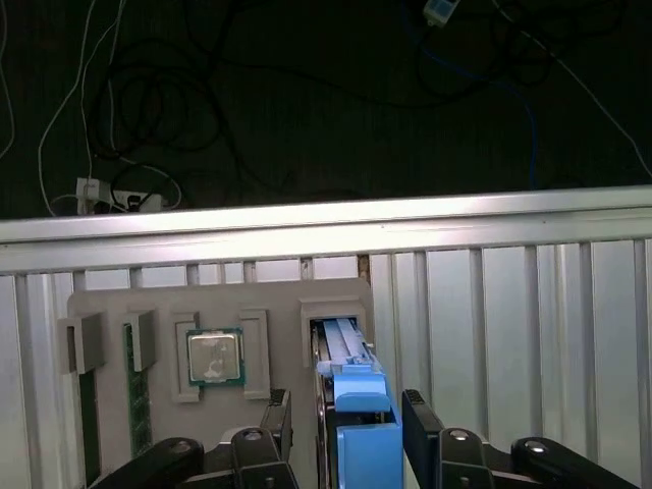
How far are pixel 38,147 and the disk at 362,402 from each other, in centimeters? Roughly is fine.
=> 131 cm
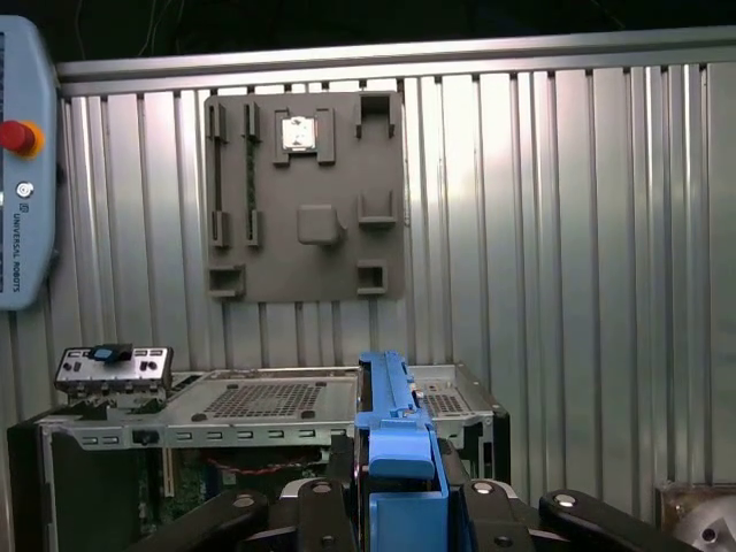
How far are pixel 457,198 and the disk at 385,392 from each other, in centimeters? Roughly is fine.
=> 34 cm
